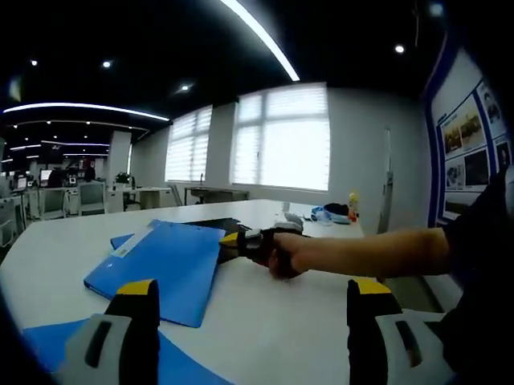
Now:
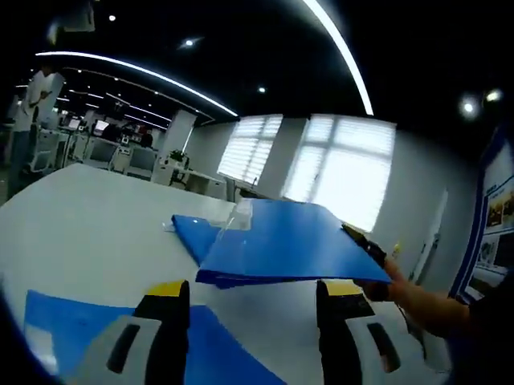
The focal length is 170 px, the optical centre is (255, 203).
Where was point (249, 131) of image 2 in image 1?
[184, 131]
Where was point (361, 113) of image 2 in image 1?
[287, 81]
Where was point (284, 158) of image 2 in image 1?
[223, 146]
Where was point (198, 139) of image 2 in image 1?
[139, 154]
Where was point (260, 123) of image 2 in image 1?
[192, 120]
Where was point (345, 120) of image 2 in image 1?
[273, 93]
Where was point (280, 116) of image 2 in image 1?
[210, 107]
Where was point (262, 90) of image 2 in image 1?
[185, 88]
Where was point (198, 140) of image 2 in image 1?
[139, 156]
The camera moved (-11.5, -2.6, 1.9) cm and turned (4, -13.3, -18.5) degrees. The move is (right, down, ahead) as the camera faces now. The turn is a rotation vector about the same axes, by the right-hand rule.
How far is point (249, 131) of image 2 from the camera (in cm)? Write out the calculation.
In image 1: (184, 131)
Lens distortion: too large to triangulate
Depth ≈ 420.5 cm
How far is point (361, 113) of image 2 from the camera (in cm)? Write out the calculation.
In image 1: (287, 81)
Lens distortion: too large to triangulate
Depth ≈ 220.0 cm
